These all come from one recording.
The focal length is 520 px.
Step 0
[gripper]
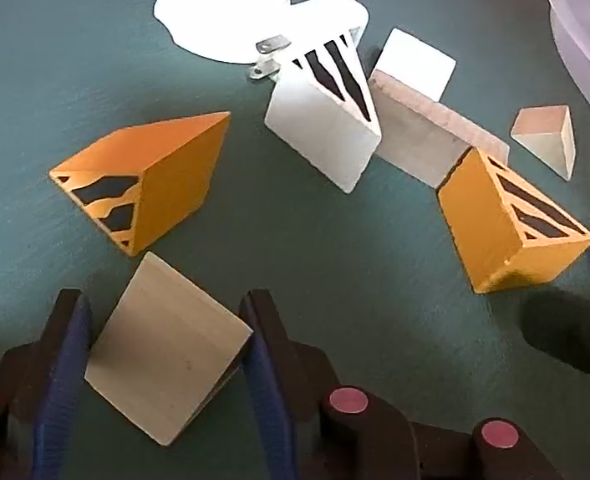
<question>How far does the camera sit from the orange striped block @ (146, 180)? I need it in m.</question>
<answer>roughly 0.11 m</answer>
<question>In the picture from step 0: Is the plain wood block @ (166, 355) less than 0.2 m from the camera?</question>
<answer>yes</answer>
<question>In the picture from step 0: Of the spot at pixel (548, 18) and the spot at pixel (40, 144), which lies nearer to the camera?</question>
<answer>the spot at pixel (40, 144)</answer>
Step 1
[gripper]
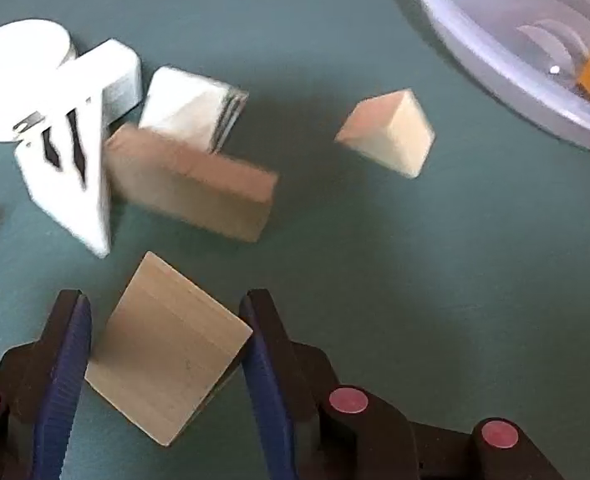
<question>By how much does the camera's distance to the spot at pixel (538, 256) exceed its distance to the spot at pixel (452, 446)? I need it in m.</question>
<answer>roughly 0.12 m</answer>
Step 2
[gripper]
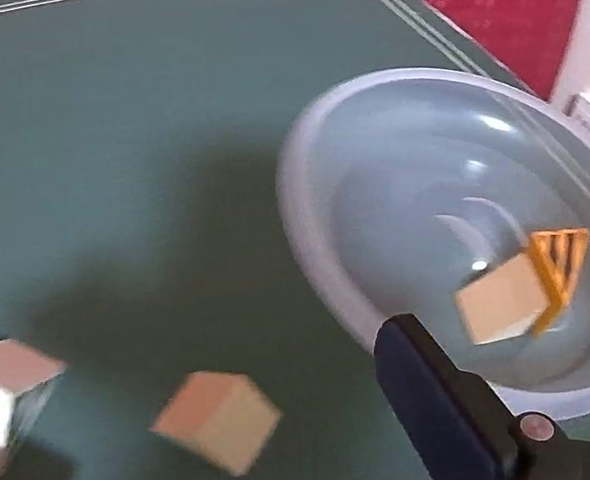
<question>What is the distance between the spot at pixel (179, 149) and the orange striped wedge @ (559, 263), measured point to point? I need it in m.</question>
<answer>roughly 0.21 m</answer>
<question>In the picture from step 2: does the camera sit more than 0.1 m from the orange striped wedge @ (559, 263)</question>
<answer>yes</answer>
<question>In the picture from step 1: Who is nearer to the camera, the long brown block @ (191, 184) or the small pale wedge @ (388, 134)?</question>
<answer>the long brown block</answer>
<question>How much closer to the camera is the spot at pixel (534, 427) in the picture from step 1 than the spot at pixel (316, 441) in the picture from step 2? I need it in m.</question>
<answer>0.03 m</answer>
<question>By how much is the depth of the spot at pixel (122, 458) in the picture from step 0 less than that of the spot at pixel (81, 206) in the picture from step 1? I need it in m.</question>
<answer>0.04 m</answer>
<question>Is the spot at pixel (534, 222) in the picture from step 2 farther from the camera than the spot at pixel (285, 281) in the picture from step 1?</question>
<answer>yes</answer>
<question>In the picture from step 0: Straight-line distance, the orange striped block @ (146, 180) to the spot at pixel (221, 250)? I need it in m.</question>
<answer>roughly 0.04 m</answer>
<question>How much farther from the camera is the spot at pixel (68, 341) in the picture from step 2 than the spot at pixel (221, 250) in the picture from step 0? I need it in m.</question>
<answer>0.05 m</answer>
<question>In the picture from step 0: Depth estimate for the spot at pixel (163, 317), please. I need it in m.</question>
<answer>roughly 0.11 m</answer>
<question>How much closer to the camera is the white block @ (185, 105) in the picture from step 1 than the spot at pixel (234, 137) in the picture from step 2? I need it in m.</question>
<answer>0.11 m</answer>
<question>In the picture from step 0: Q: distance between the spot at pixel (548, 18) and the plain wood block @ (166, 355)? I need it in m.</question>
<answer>roughly 0.38 m</answer>
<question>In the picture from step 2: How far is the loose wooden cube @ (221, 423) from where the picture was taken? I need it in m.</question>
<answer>roughly 0.17 m</answer>
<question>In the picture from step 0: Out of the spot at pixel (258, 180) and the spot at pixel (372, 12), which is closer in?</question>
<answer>the spot at pixel (258, 180)</answer>
